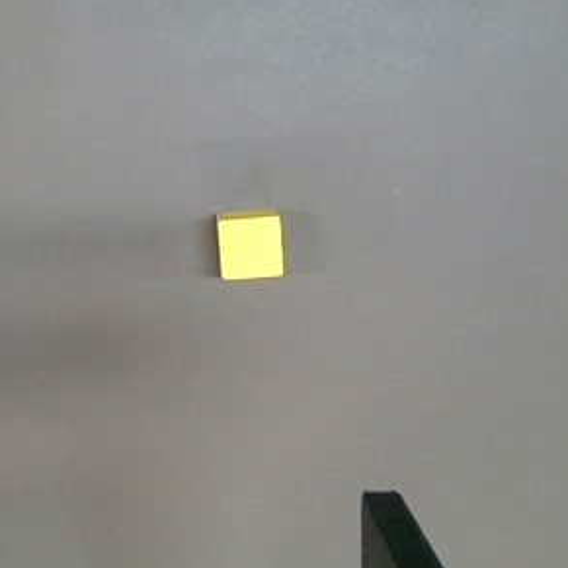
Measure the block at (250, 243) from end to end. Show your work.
Actual size ≈ 5.6 cm
Opposite edges: (250, 209), (250, 280)
Apparent size = 280 - 209 = 71 px
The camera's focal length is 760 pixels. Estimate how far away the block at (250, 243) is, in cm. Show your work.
Distance from the camera = focal length × actual size / apparent size = 760 × 5.6 / 71 = 59.9 cm
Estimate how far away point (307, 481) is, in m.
0.687
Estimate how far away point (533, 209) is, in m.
0.639
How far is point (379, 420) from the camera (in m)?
0.675
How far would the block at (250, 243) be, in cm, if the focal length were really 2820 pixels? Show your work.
Distance from the camera = focal length × actual size / apparent size = 2820 × 5.6 / 71 = 222.4 cm
